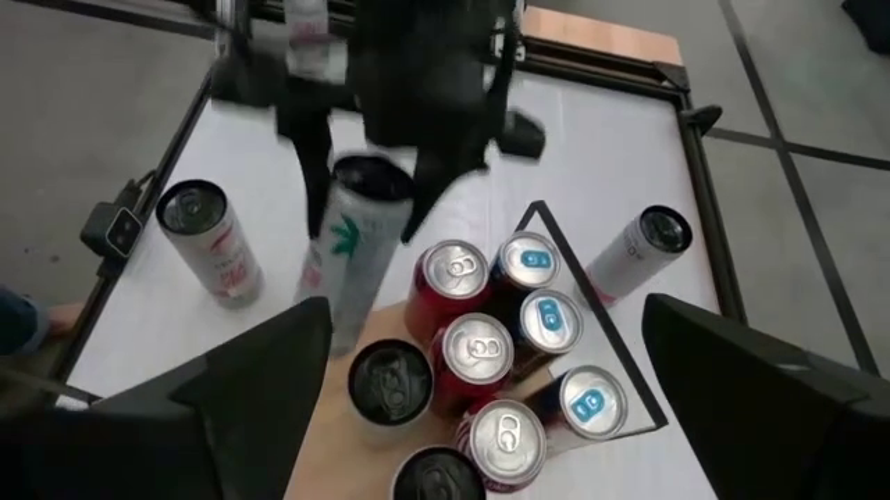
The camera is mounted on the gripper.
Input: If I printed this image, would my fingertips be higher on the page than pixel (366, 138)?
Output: No.
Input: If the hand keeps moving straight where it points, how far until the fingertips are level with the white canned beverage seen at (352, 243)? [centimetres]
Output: That'd be 16.4 cm.
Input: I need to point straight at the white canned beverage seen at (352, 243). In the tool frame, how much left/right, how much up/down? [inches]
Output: Shift 2.6 in to the left and 1.5 in down.
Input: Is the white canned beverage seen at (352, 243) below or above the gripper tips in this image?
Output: The white canned beverage seen at (352, 243) appears above the gripper tips in the image.
